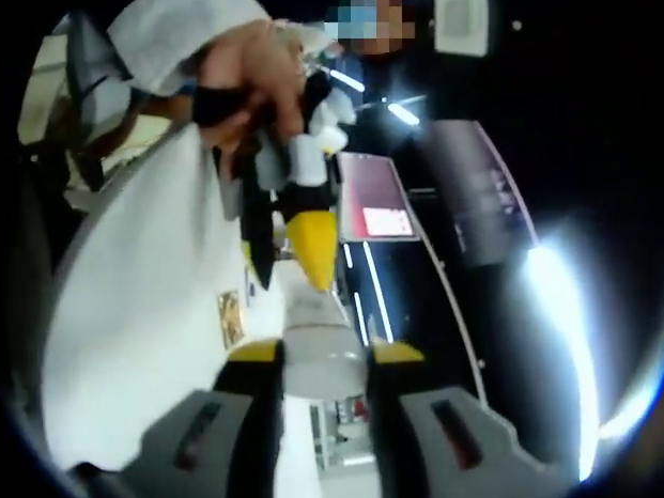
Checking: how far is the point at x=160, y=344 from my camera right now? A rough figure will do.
10 cm from the camera.

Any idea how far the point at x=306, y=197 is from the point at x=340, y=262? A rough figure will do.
roughly 534 cm

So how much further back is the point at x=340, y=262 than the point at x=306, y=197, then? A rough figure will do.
About 532 cm further away.

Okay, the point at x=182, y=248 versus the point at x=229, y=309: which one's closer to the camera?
The point at x=182, y=248.

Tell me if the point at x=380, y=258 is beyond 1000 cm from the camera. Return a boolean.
False

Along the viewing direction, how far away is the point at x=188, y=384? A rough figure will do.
12 cm, roughly.

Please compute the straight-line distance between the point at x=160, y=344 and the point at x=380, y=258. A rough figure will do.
Best guess: 505 cm.

